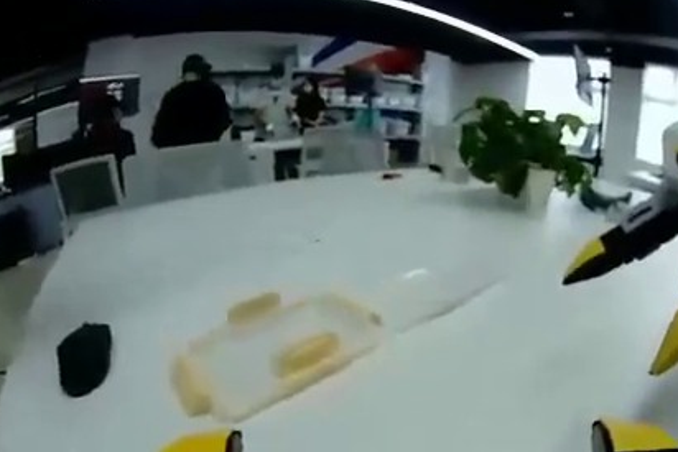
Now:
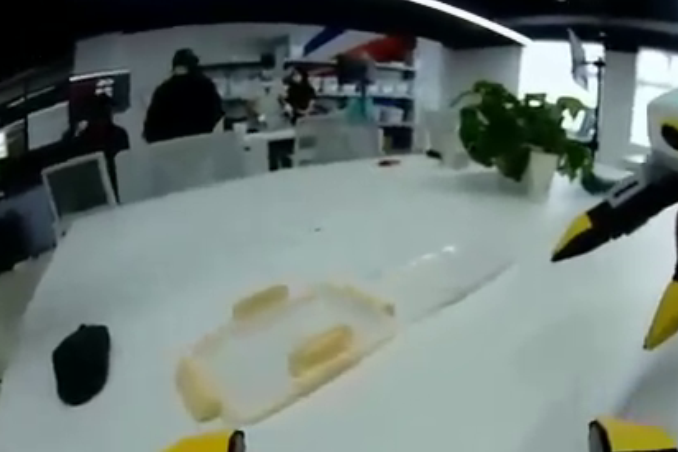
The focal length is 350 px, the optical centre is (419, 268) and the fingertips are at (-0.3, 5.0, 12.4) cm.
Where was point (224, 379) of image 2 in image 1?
[217, 377]
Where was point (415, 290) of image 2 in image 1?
[403, 301]
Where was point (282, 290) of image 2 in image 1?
[274, 297]
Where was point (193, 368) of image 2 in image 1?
[188, 366]
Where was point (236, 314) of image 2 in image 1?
[231, 318]
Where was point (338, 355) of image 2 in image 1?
[322, 360]
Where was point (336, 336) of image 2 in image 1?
[322, 342]
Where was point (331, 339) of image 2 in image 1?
[317, 345]
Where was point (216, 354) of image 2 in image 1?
[210, 353]
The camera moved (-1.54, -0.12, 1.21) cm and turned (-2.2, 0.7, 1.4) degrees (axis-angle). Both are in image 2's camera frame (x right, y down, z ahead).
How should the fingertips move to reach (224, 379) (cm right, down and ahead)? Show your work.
Same point in image 1: (217, 377)
Lens distortion: too large to triangulate
Estimated depth ≈ 23.3 cm
Right of the camera ≈ -15.2 cm
Down from the camera ≈ 8.7 cm
Offset = (right, down, depth) - fingertips = (-15.2, 8.7, 23.3) - (-0.3, 5.0, 12.4) = (-14.9, 3.7, 10.9) cm
Between the fingers? no
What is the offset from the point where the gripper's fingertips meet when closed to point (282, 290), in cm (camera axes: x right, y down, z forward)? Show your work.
Same point in image 1: (274, 297)
Lens distortion: too large to triangulate
Estimated depth ≈ 31.0 cm
Right of the camera ≈ -12.8 cm
Down from the camera ≈ 2.0 cm
Offset = (right, down, depth) - fingertips = (-12.8, 2.0, 31.0) - (-0.3, 5.0, 12.4) = (-12.5, -3.0, 18.6) cm
Between the fingers? no
